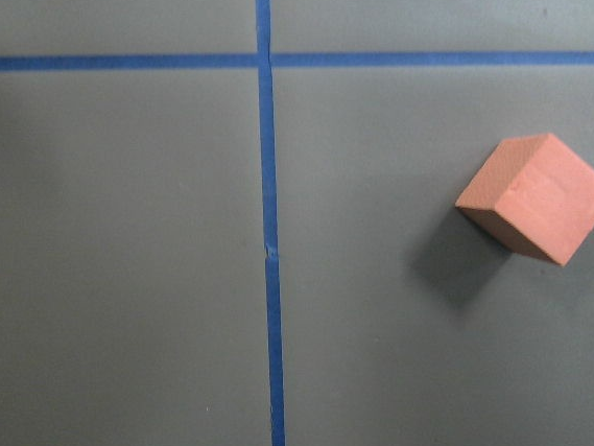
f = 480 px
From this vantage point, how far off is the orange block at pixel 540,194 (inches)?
11.9 inches.
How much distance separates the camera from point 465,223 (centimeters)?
36.0 centimeters.
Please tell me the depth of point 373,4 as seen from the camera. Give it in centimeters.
33.9 centimeters.
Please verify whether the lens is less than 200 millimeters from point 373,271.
Nope.
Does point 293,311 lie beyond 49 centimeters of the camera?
Nope.
